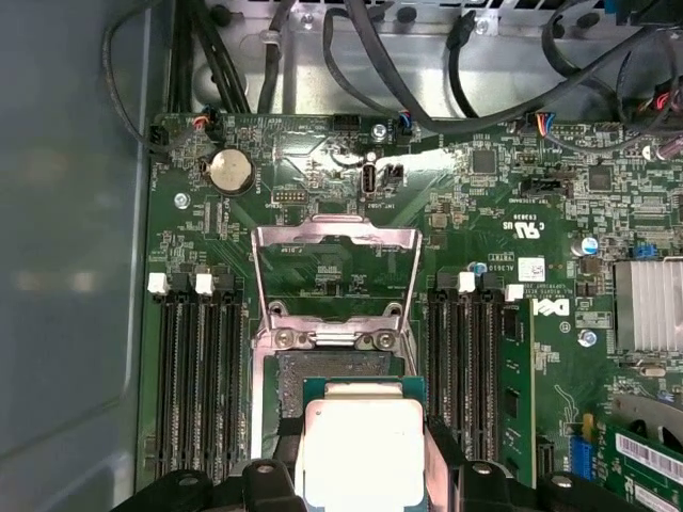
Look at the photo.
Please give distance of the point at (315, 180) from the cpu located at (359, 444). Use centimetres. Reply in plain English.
The vector from the point at (315, 180) to the cpu located at (359, 444) has a length of 11.9 centimeters.
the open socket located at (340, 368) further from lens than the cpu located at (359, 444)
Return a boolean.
true
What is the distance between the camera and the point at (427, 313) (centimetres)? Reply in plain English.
Relative to the camera, the point at (427, 313) sits at a depth of 19.9 centimeters.
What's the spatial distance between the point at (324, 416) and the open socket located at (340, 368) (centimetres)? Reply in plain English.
The point at (324, 416) and the open socket located at (340, 368) sit about 4.5 centimeters from each other.
